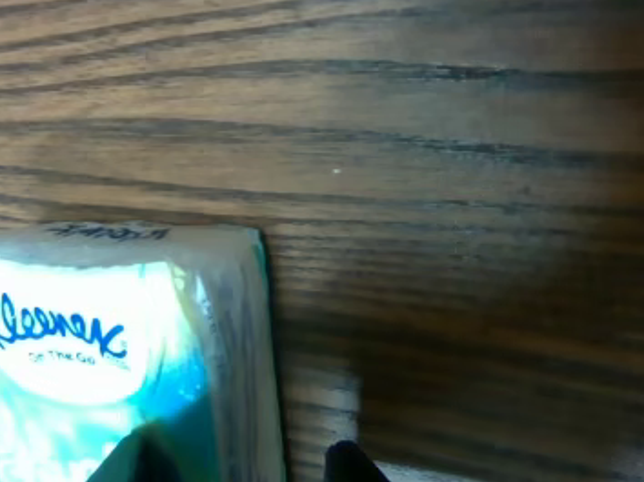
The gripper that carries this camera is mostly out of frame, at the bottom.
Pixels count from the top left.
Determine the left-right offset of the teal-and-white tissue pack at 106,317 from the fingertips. Roughly 2.2 cm to the left.
